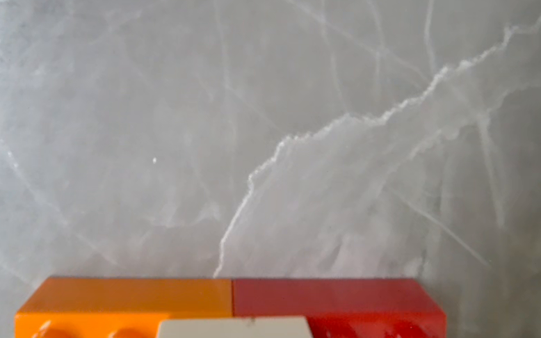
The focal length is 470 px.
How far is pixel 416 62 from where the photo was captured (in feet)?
0.392

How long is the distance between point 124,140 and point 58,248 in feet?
0.103

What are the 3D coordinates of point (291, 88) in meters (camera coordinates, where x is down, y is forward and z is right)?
(-0.019, 0.117, 0.005)

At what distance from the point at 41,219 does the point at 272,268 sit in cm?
6.0

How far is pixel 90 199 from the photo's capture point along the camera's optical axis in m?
0.116

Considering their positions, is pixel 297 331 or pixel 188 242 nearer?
pixel 297 331

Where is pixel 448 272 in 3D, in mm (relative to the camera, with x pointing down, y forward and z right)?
(25, 130, 46)

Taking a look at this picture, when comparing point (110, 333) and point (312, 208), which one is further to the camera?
point (312, 208)

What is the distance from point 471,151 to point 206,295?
75mm

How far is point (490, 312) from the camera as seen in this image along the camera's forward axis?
133mm

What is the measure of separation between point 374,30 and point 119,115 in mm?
66

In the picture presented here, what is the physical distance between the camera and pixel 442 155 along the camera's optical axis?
124 millimetres

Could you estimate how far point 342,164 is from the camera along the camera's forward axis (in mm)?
122

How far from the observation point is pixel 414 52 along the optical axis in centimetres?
11.9

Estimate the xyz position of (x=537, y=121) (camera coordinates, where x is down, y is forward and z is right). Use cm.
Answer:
(-1.2, 12.5, 6.8)

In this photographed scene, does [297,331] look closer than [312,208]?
Yes

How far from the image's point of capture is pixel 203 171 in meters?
0.118

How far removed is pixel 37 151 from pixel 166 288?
45 mm

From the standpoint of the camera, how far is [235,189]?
12.0 centimetres

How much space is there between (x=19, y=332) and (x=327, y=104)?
0.086 m

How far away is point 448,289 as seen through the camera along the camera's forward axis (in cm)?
13.1
